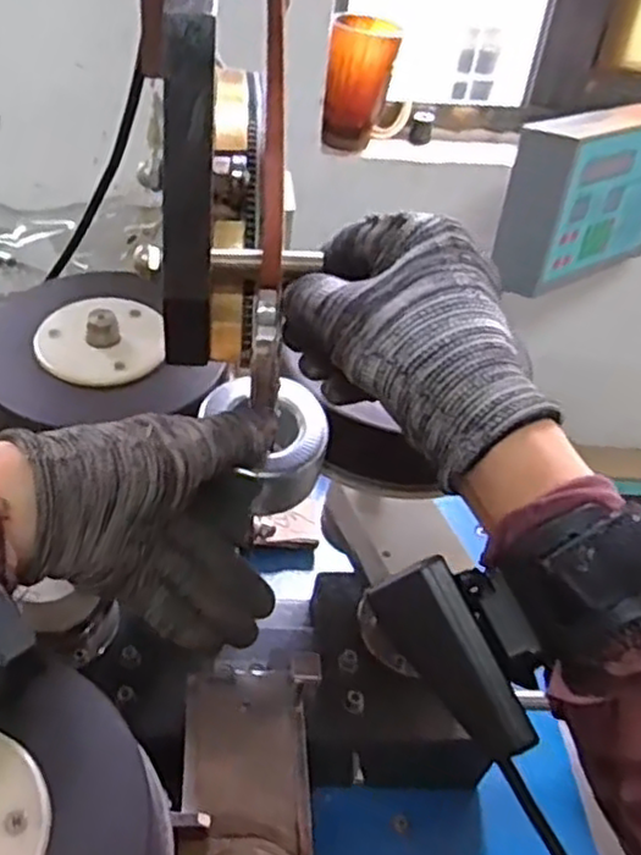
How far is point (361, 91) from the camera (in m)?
0.809
